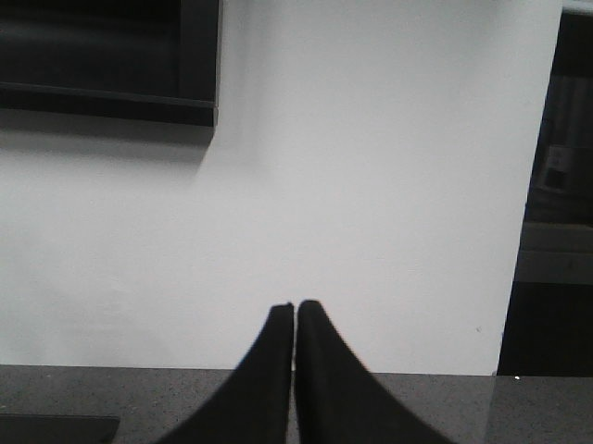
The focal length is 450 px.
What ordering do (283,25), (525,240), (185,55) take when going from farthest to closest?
1. (525,240)
2. (283,25)
3. (185,55)

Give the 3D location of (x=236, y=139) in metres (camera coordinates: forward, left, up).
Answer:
(0.548, 0.077, 0.089)

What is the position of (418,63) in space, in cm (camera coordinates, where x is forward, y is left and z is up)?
(56.1, -14.5, 18.4)

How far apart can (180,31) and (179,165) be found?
15.2 cm

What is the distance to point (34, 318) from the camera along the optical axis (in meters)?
0.555

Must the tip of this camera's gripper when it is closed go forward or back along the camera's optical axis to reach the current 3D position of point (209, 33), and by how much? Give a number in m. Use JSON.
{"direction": "forward", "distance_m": 0.339}

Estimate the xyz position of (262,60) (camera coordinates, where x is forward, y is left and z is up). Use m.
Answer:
(0.535, 0.044, 0.179)

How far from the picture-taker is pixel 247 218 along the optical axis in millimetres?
566

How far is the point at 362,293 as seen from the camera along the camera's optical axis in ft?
1.992

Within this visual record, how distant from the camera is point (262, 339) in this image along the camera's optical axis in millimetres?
92

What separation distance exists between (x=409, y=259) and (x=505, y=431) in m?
0.223

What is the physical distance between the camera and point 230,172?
55.4 centimetres

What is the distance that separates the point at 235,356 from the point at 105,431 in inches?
7.16

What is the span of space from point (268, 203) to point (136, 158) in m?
0.164

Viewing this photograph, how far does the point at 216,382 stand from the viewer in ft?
1.846

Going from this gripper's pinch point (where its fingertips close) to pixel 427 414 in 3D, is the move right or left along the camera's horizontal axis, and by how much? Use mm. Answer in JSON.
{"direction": "right", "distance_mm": 148}

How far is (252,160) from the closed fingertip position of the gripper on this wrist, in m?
0.452

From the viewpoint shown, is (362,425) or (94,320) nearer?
(362,425)

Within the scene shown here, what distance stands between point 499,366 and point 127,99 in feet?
1.982

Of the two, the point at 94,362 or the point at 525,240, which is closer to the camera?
the point at 94,362

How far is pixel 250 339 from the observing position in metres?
0.596

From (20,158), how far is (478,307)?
608 mm

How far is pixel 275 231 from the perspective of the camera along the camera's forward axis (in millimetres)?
575

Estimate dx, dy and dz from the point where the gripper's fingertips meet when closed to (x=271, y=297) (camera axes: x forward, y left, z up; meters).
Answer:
(0.473, 0.037, -0.079)

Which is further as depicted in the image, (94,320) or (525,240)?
(525,240)

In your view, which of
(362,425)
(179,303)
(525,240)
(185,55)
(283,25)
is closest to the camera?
(362,425)

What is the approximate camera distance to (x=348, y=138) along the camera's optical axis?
567 millimetres
